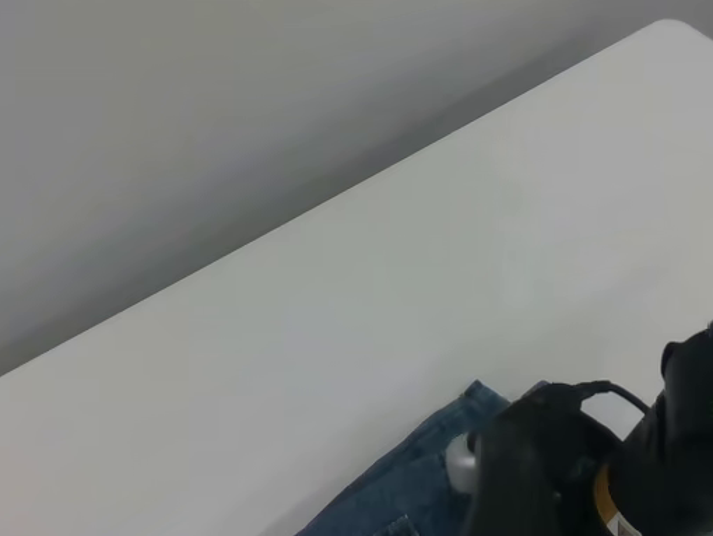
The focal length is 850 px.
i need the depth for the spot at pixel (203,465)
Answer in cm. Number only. 63.4
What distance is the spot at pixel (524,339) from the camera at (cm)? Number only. 70.0
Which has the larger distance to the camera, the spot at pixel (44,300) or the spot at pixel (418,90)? spot at pixel (418,90)
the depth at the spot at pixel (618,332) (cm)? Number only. 70.5
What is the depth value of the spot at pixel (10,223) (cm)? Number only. 65.8
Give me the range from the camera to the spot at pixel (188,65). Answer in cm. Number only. 65.7
